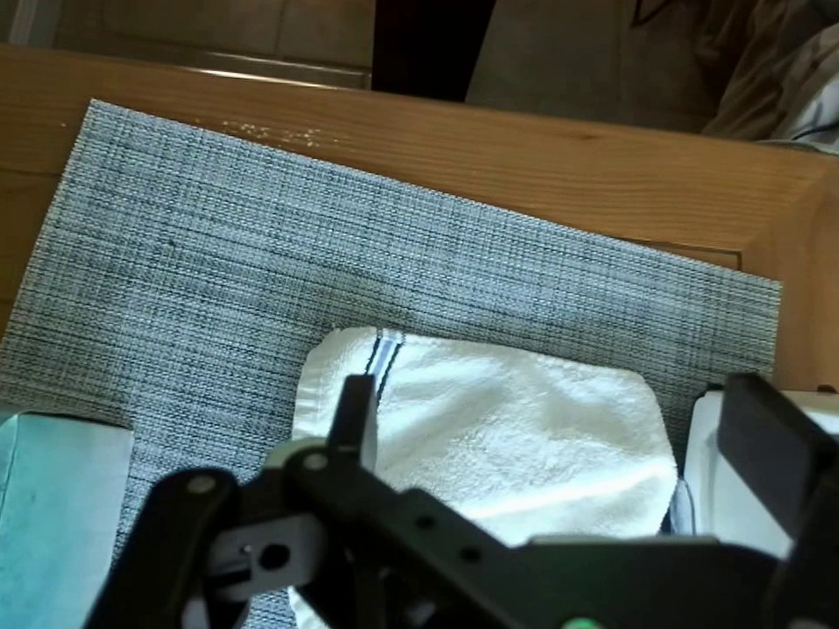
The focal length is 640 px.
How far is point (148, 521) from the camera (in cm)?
9.8
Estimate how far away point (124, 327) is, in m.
0.37
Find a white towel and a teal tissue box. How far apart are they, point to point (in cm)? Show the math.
White towel: at (521, 432), depth ~ 35.5 cm
Teal tissue box: at (15, 476), depth ~ 23.0 cm
Difference across the image ~ 19.9 cm
Depth difference = 35.5 - 23.0 = 12.5 cm
Distance = sqrt(difference across the image**2 + depth difference**2) = sqrt(19.9**2 + 12.5**2) = 23.5 cm
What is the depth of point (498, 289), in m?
0.40
